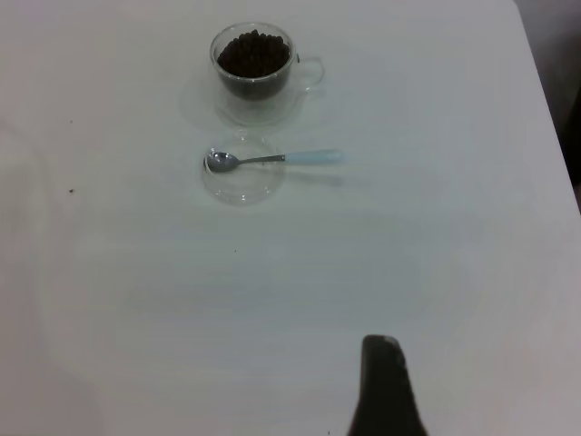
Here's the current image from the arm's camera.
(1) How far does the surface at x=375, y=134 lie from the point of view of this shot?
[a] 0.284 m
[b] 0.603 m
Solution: b
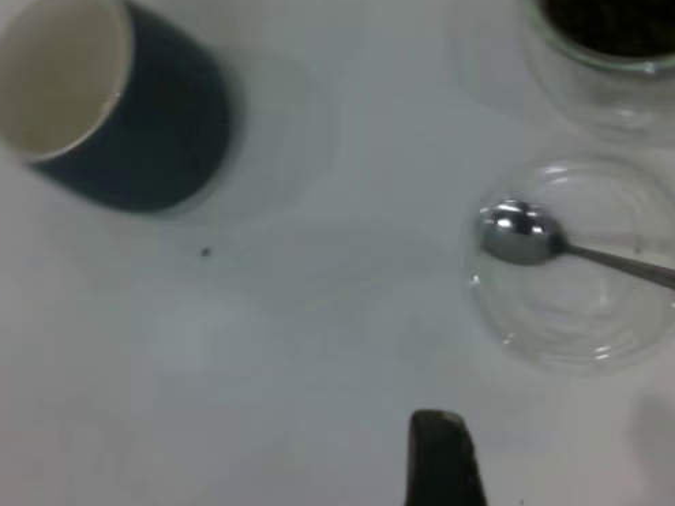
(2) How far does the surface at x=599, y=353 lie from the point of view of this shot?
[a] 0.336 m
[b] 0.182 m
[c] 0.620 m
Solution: a
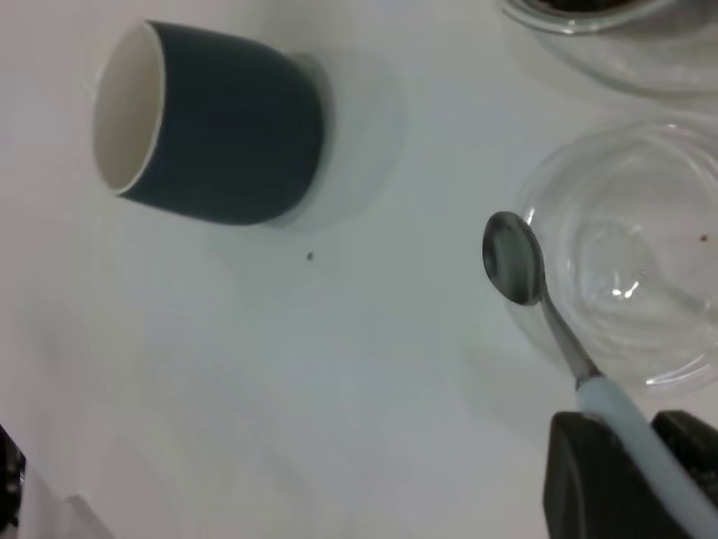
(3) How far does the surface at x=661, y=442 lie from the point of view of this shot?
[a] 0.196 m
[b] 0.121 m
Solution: b
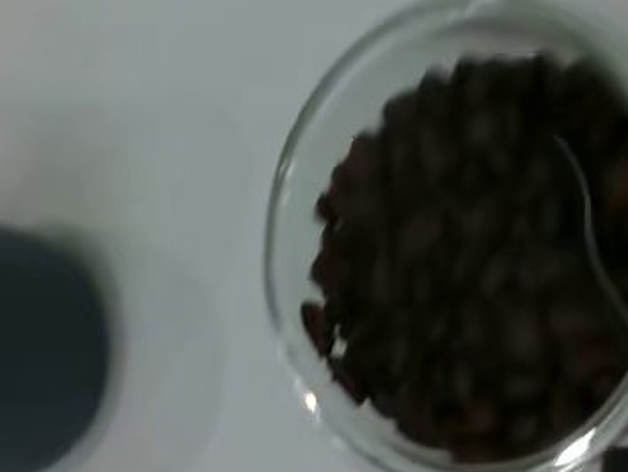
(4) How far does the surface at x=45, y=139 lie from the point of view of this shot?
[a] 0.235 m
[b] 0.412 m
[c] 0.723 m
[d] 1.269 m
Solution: b
